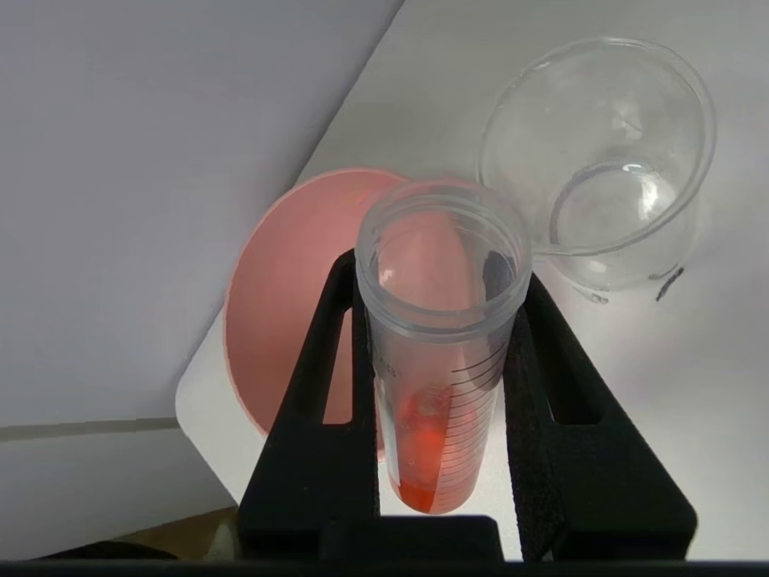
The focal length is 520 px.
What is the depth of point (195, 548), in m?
1.336
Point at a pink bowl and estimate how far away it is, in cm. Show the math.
Pixel: (305, 233)
Edges: (233, 382), (349, 169)
Span in the image = √((349 − 233)² + (382 − 169)²) = 243 px
Real span ≈ 13.1 cm
Distance from the camera = focal length × real span / span in the image = 520 × 13.1 / 243 = 28.0 cm
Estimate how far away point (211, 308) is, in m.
0.394
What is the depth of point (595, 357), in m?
0.269
